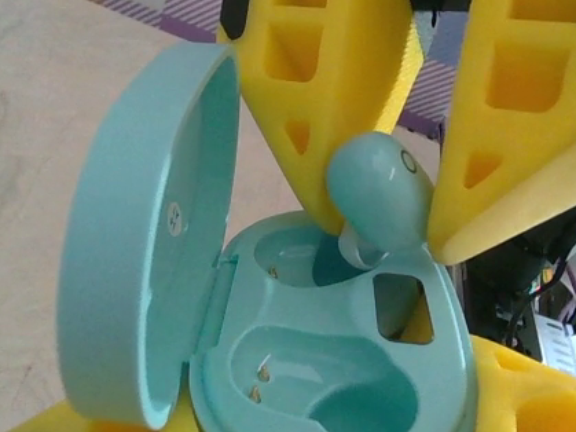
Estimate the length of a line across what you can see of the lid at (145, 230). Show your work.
Actual span ≈ 4.6 cm
Edges: (107, 416), (185, 43)
Span in the image = √((185 − 107)² + (416 − 43)²) = 381 px
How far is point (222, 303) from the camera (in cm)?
8.1
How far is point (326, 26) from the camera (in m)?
0.091
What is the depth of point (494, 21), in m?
0.079
